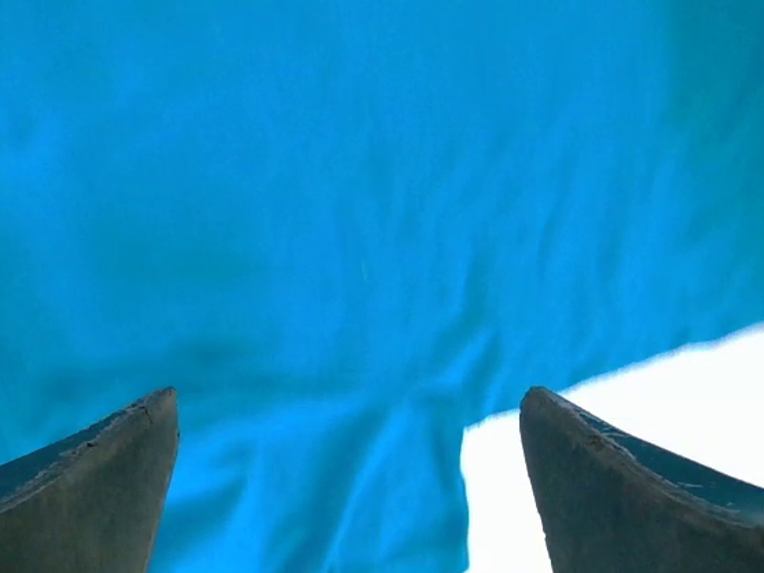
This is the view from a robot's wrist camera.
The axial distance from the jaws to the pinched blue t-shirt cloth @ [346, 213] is 5 inches.
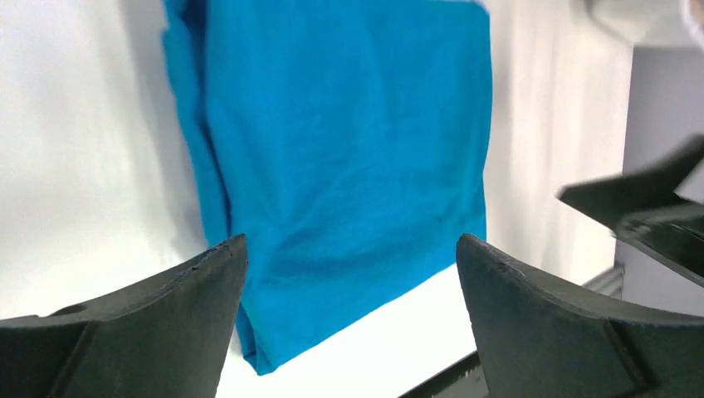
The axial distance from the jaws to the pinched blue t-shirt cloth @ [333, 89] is 4 inches.
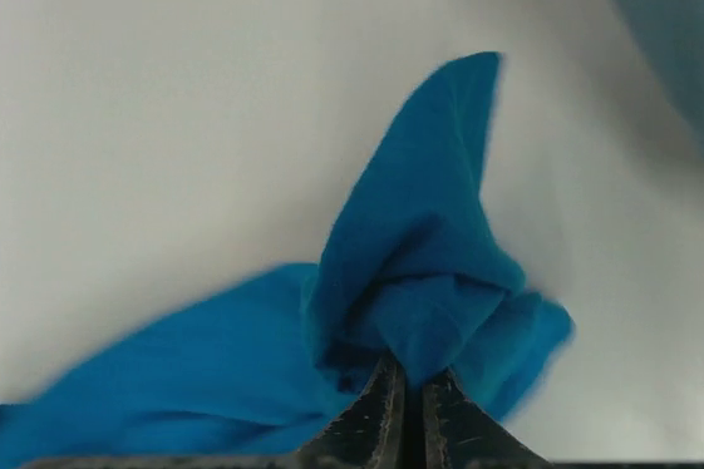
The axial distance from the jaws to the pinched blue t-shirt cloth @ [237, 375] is 3 inches.
